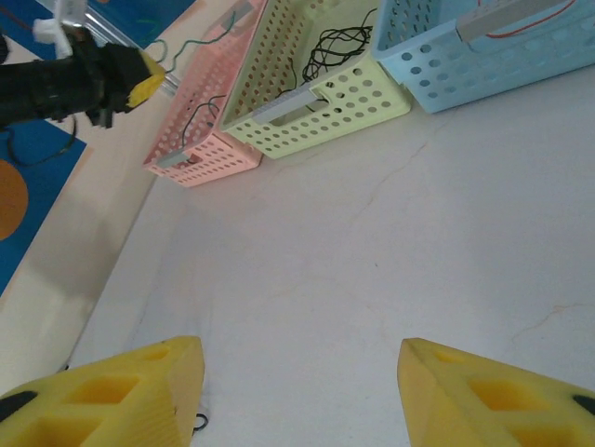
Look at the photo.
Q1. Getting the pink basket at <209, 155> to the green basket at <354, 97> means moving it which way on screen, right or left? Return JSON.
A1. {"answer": "right"}

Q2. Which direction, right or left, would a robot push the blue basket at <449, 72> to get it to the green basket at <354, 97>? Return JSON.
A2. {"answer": "left"}

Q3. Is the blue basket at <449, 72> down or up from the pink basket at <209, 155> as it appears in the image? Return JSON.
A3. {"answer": "up"}

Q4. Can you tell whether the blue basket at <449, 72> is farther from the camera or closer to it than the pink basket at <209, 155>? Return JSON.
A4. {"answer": "closer"}

